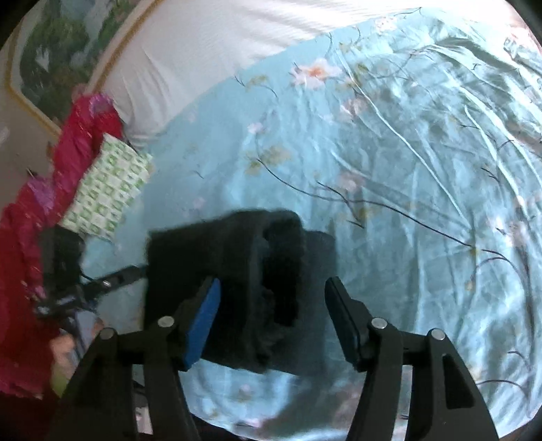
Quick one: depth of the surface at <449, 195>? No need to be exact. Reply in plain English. Approximately 13cm.
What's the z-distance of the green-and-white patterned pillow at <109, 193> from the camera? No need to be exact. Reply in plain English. Depth: 57cm.
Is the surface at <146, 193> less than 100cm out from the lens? Yes
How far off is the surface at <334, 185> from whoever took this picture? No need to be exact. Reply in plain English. 23cm, roughly.
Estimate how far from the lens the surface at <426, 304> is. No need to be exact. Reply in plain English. 11cm from the camera.
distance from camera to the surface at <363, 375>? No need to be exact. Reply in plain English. It's 12cm away.
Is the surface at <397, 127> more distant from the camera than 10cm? Yes
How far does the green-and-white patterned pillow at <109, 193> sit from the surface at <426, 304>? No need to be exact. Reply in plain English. I'd say 81cm.
